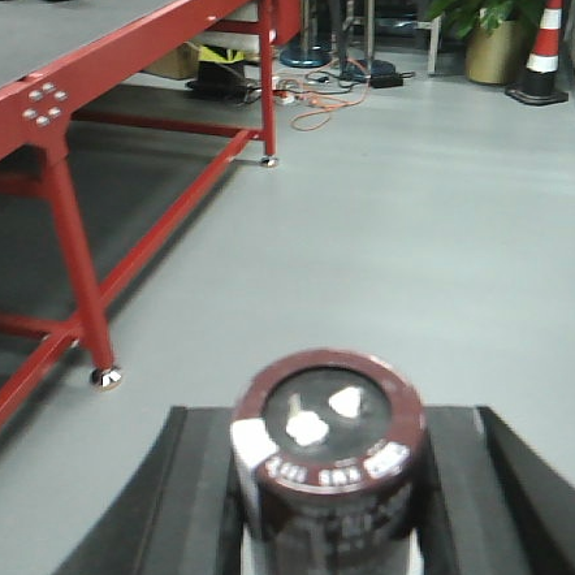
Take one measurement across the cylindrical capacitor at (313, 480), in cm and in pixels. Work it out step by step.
Actual span ≈ 2.6 cm
Edge pixels: (241, 480), (414, 480)
Span in pixels = 414 − 241 = 173 px
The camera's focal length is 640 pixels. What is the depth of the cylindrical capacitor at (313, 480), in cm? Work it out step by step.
Depth = focal length × actual span ÷ span in pixels = 640 × 2.6 ÷ 173 = 9.6 cm
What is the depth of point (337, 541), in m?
0.099
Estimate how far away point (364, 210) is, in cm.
234.6
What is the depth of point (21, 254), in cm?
208.7
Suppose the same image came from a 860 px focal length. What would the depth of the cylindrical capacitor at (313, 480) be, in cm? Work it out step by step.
Depth = focal length × actual span ÷ span in pixels = 860 × 2.6 ÷ 173 = 12.9 cm
